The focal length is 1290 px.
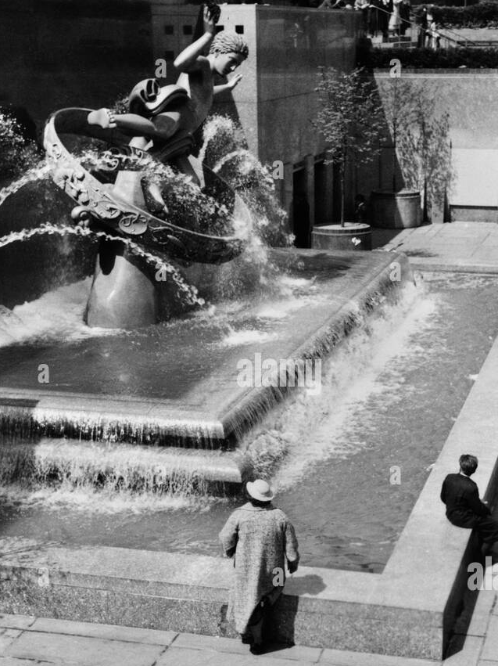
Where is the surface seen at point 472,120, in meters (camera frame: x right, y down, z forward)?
(5.22, -4.94, 30.46)

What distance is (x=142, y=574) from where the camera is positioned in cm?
988

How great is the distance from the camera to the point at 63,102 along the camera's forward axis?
19940mm

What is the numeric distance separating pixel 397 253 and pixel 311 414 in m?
8.15

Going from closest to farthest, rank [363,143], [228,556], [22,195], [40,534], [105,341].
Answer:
1. [228,556]
2. [40,534]
3. [105,341]
4. [22,195]
5. [363,143]

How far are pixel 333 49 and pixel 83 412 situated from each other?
18.1 metres

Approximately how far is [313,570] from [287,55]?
55.4 feet

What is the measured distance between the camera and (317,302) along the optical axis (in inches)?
708

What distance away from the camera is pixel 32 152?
18956mm

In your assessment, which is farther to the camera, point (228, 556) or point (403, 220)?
point (403, 220)

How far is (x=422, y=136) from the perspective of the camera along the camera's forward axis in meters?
30.9

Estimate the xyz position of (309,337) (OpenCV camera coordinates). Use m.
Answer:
(0.73, 0.06, 15.72)

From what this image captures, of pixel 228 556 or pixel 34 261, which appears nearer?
pixel 228 556

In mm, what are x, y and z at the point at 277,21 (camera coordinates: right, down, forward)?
(544, -5783, 24495)

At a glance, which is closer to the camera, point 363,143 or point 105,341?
point 105,341

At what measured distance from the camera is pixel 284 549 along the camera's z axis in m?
9.32

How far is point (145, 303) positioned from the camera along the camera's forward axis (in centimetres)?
1649

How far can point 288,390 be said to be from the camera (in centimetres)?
1432

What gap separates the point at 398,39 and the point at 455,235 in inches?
291

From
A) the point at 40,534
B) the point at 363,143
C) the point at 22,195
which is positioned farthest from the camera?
the point at 363,143

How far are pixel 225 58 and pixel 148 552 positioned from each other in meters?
10.1

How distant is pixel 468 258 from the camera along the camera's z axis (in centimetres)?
2570

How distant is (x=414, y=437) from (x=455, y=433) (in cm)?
89
